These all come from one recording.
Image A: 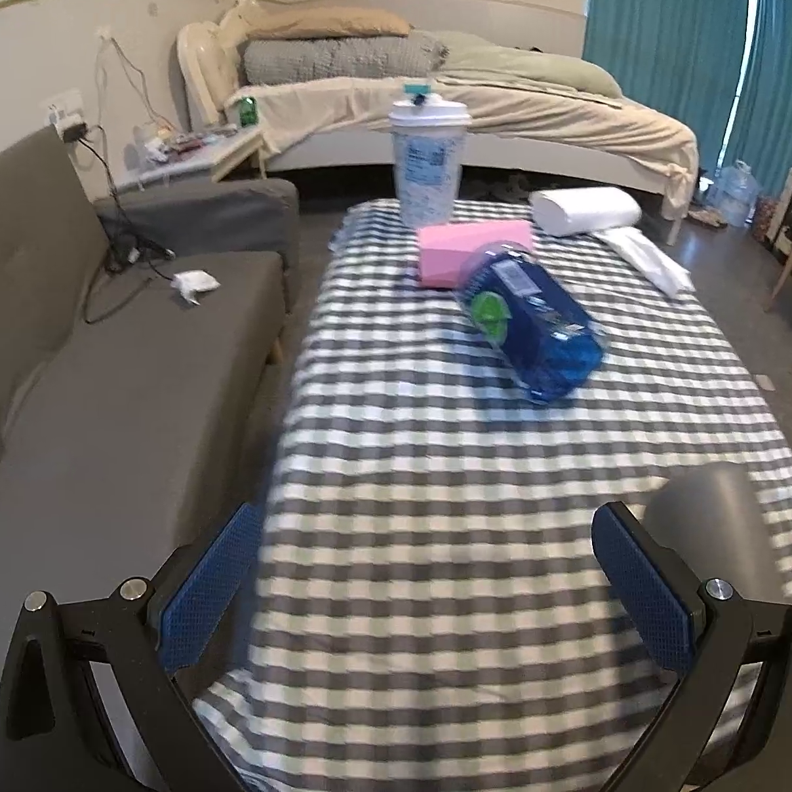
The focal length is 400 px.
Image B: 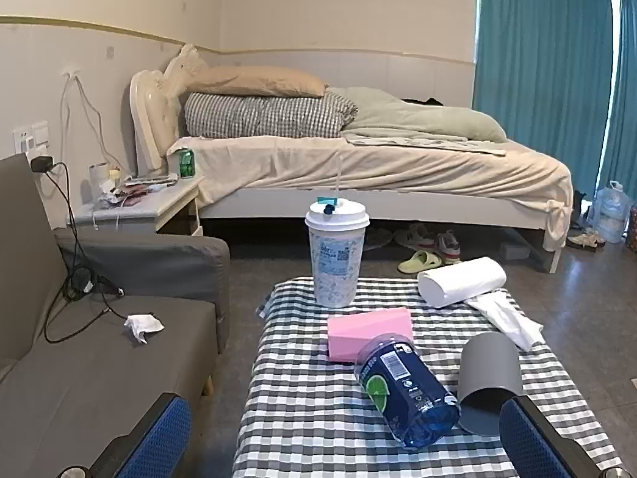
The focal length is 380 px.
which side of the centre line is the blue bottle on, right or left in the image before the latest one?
Right.

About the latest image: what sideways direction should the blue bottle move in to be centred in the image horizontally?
Left.

